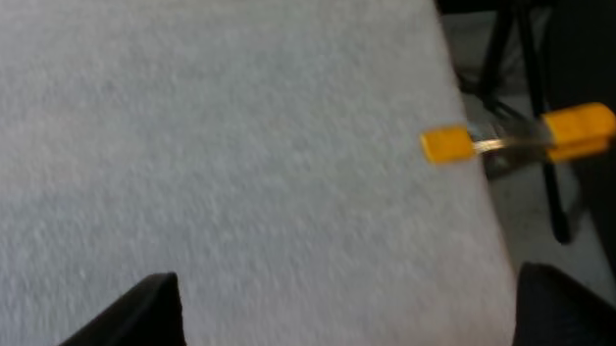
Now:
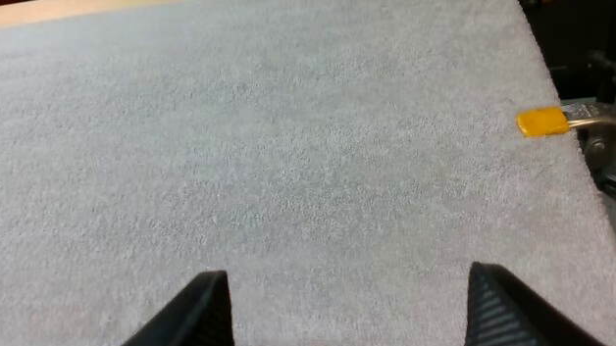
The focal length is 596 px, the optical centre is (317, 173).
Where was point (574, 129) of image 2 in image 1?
[479, 156]
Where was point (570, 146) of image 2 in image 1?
[474, 176]
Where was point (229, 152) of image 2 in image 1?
[96, 179]
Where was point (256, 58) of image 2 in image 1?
[124, 44]
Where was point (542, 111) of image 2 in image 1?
[448, 131]
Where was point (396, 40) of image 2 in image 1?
[289, 27]
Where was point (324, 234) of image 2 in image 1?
[213, 293]
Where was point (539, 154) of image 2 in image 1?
[443, 186]
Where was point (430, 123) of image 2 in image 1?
[328, 142]
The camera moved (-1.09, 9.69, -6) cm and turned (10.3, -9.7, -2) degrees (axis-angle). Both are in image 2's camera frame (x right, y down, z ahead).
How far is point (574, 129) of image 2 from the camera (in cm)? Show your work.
Same point in image 1: (479, 156)
Lens distortion: small
Without the rotation = (479, 156) rotated by (-10.3, 9.7, 2) degrees = (595, 274)
Shift in y = 274 - 129 = 145 px
Pixels from centre = 274 - 173 = 101 px
Depth = (focal length · move down - pixels from centre · move ahead) / shift = (596 · 9.69 - 101 · (-6)) / 145 = (5775.24 - (-606)) / 145 = 6381.24 / 145 = 44.0 cm
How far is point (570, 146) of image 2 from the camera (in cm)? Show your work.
Same point in image 1: (474, 176)
Lens distortion: small
Without the rotation = (474, 176) rotated by (-10.3, 9.7, 2) degrees = (590, 296)
Shift in y = 296 - 146 = 150 px
Pixels from centre = 296 - 173 = 123 px
Depth = (focal length · move down - pixels from centre · move ahead) / shift = (596 · 9.69 - 123 · (-6)) / 150 = (5775.24 - (-738)) / 150 = 6513.24 / 150 = 43.4 cm
